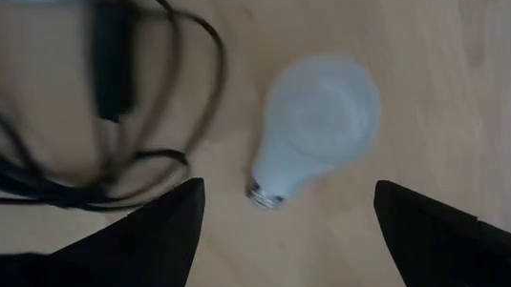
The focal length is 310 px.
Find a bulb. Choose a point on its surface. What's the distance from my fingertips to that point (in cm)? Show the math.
Where the fingertips would meet: pixel (291, 189), depth: about 10.9 cm
Bulb: pixel (320, 119), depth: about 19.7 cm
Forward = object depth - fingertip depth = 19.7 - 10.9 = 8.8 cm
Right of the fingertips: about 2.7 cm
Down from the fingertips: about -2.9 cm
Distance = sqrt(forward^2 + right^2 + down^2) = sqrt(8.8^2 + 2.7^2 + (-2.9)^2) = 9.7 cm
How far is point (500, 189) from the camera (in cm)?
24.0
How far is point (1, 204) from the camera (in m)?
0.191
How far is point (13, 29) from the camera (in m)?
0.155
